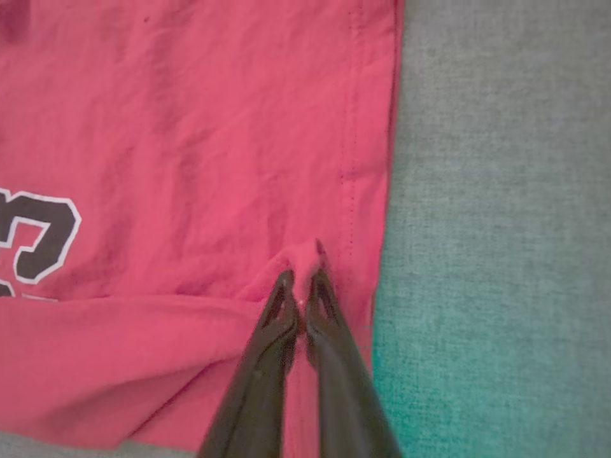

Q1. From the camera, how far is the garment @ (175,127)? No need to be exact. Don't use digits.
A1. Fourteen centimetres

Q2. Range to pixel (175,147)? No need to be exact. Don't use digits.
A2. Fourteen centimetres

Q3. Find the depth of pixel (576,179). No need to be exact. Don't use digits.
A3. Eleven centimetres

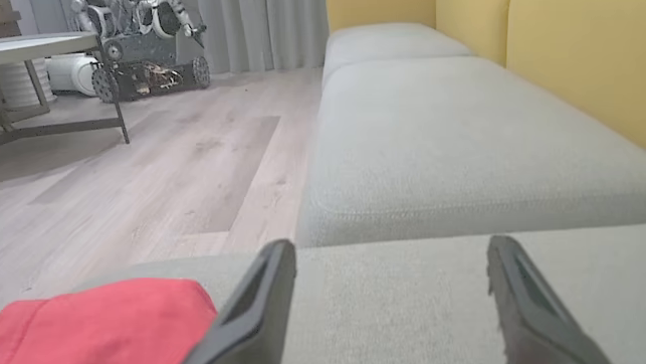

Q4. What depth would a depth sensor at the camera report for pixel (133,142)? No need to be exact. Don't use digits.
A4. Two hundred twenty-seven centimetres

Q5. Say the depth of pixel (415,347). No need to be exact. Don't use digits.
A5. Thirty-three centimetres

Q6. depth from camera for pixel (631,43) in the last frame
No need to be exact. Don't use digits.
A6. Eighty-three centimetres

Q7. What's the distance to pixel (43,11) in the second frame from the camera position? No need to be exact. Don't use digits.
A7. Three hundred seventy-one centimetres

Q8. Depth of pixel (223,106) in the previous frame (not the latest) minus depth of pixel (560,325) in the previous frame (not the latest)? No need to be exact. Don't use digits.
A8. Four centimetres

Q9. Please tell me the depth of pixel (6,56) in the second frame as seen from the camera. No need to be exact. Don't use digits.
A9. One hundred eighty-two centimetres

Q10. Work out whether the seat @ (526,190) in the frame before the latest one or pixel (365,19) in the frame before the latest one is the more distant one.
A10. Pixel (365,19) in the frame before the latest one

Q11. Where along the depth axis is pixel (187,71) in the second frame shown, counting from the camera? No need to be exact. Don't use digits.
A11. Three hundred twenty-seven centimetres

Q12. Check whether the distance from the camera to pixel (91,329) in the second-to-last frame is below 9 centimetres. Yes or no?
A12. No

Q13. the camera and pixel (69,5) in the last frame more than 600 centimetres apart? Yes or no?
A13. No

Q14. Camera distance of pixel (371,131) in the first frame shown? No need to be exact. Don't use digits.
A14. Twelve centimetres

